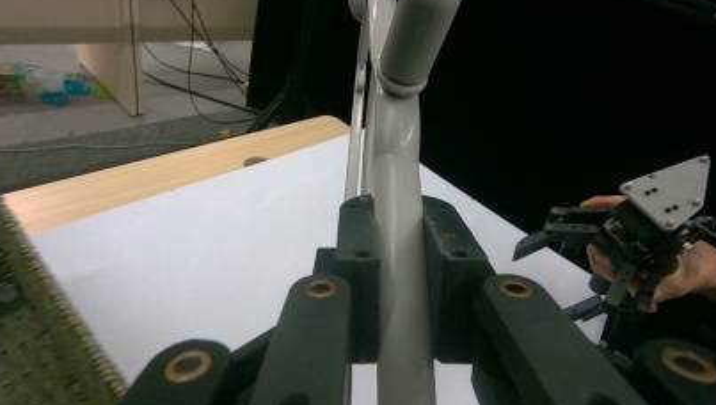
> what depth is the surface at (514, 219) at
Report lengths in cm. Leave out the unit.
118.5
> Estimate the distance between the camera and the surface at (63, 9). Report lengths in cm. Leave out the unit.
119.1
> Out of the surface at (581, 318) and the surface at (473, 180), which is closer in?
surface at (581, 318)
> What distance separates the surface at (86, 9) from the camera in cm? Leave out the unit.
123.0
> How far into the scene is the surface at (441, 93), counting from the camera in cm? Leave out the unit.
119.3
> Where along the depth axis is the surface at (285, 34), counting from the camera in cm? Leave out the unit.
135.6
